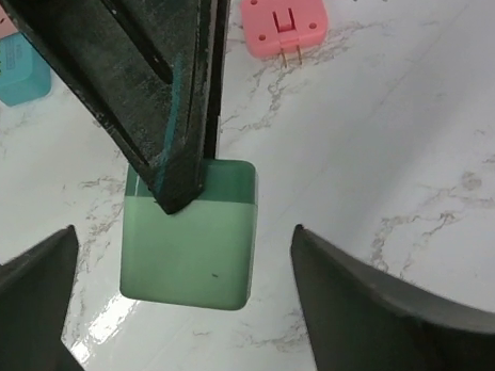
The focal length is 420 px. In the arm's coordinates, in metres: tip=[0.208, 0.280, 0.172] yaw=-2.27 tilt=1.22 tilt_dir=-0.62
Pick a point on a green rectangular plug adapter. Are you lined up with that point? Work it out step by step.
Green rectangular plug adapter: pixel (187, 257)
Where the gripper would land, going straight down: (183, 239)
Error right in the picture ≈ 0.006 m
Error up in the picture ≈ -0.010 m
Picture right, in the arm's axes = (cos(yaw), sin(yaw)) = (cos(-2.27), sin(-2.27)) = (-0.644, -0.765)
Picture up, in the arm's axes = (-sin(yaw), cos(yaw)) = (0.765, -0.644)
Move = error right × picture right + error up × picture up = 0.006 × (-0.644, -0.765) + (-0.010) × (0.765, -0.644) = (-0.012, 0.002) m
Goal = tip + move = (0.208, 0.280) + (-0.012, 0.002) = (0.196, 0.282) m
Length of the move = √((-0.012)² + 0.002²) = 0.012 m
Lined up (within 0.02 m)? 0.012 < 0.02, so yes
